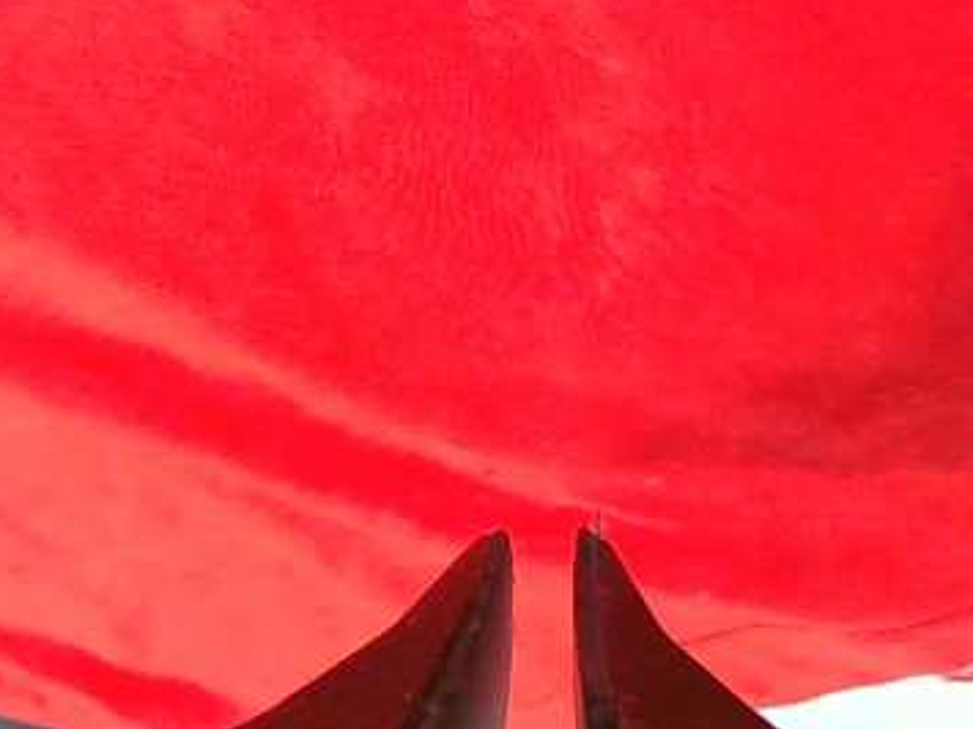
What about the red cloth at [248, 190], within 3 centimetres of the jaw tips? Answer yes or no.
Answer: No.
